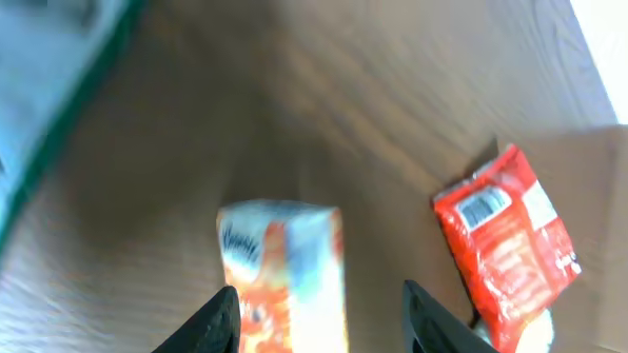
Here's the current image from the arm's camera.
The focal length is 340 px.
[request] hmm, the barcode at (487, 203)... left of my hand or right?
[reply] Right
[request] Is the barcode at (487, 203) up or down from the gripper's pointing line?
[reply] Down
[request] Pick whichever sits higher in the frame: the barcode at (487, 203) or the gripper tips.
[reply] The barcode at (487, 203)
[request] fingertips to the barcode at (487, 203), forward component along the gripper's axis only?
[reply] Around 156 mm
